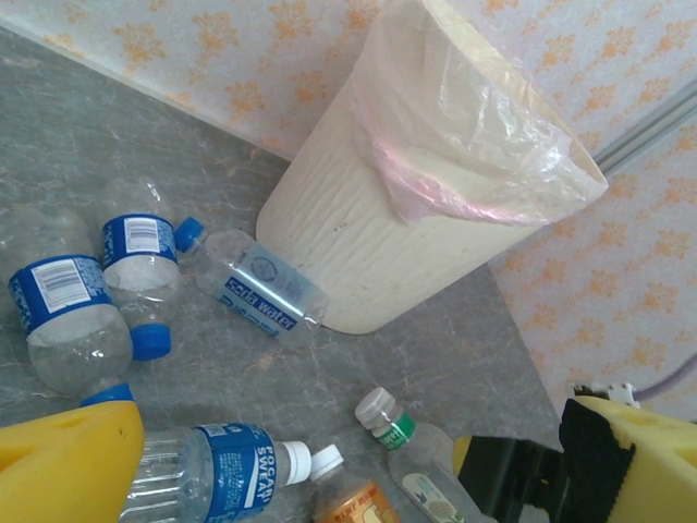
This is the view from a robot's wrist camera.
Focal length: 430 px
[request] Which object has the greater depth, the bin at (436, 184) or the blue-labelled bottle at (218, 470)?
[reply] bin
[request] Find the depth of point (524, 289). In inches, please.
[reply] 35.5
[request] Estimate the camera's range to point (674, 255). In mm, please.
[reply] 705
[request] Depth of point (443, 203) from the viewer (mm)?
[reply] 345
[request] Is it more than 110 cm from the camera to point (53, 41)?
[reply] No.
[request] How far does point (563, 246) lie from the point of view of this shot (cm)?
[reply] 86.0
